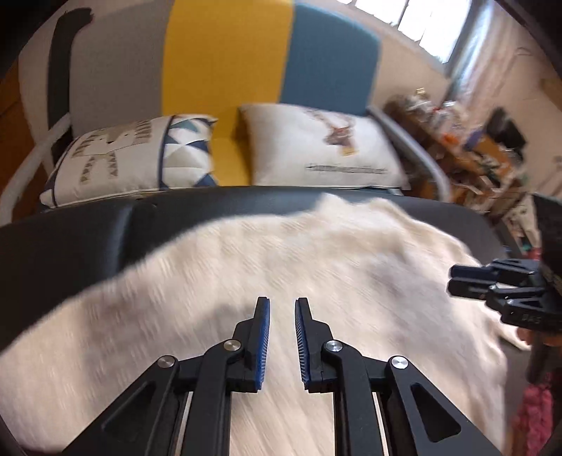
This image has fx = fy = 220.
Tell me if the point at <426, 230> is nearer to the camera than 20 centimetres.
No
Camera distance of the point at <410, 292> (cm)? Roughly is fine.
Approx. 21 centimetres
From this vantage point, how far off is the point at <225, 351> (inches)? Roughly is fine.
Approx. 3 inches
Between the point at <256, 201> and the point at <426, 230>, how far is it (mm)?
Approx. 249 millimetres
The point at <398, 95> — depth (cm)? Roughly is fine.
Approx. 90 centimetres
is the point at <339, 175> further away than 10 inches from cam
Yes
